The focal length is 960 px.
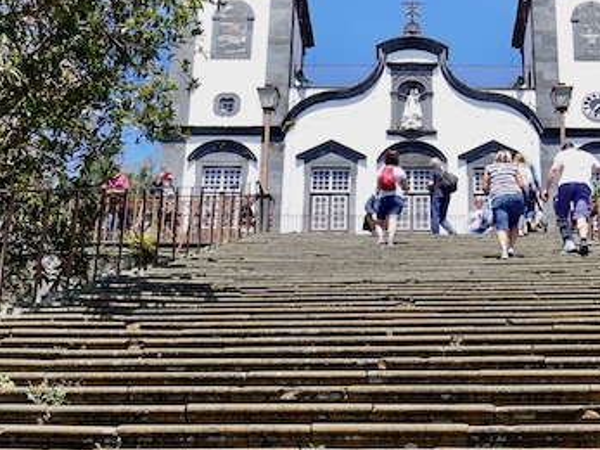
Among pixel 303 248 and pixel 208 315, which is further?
pixel 303 248

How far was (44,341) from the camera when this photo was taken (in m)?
7.81

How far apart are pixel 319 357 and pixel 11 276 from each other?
273 inches

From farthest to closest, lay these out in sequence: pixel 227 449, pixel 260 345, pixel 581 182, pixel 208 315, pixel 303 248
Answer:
pixel 303 248
pixel 581 182
pixel 208 315
pixel 260 345
pixel 227 449

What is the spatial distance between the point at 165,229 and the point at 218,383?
38.2 feet

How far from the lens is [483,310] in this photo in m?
8.74

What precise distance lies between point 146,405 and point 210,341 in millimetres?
1802

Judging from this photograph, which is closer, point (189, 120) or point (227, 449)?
point (227, 449)

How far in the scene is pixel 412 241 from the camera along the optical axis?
14.8m

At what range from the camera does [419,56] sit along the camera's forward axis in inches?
1168

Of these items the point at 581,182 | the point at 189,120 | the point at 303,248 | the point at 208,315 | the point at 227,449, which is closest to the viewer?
the point at 227,449

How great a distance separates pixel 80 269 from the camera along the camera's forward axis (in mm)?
11604

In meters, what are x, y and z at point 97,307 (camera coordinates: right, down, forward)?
(-1.92, 0.80, 9.42)

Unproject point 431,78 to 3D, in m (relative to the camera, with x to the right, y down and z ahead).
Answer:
(4.08, -4.50, 29.38)

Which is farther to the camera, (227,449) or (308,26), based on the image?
(308,26)

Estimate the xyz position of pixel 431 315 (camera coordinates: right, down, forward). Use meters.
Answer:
(1.20, 0.83, 8.61)

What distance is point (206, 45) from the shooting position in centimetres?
3029

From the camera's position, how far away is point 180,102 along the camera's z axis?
1157 inches

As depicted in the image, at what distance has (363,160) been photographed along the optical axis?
28317 mm

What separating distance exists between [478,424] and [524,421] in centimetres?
30

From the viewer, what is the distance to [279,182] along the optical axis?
28166 millimetres

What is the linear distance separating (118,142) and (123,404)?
24.7 feet

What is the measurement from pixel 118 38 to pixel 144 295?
11.1 feet
